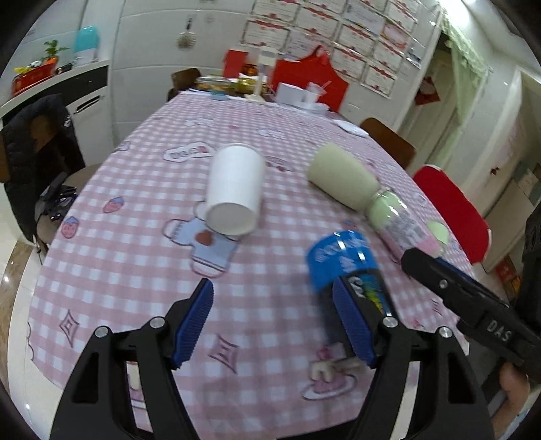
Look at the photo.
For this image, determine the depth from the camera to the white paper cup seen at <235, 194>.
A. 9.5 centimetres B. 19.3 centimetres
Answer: B. 19.3 centimetres
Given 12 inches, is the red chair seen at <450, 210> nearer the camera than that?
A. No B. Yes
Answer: A. No
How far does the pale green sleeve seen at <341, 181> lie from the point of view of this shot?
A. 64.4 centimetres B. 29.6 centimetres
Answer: B. 29.6 centimetres
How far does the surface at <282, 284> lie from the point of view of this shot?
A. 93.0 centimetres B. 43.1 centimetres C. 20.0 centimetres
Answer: C. 20.0 centimetres
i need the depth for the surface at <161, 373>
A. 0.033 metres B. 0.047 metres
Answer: B. 0.047 metres
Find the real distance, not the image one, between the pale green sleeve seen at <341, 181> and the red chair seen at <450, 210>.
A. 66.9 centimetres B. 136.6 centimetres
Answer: A. 66.9 centimetres
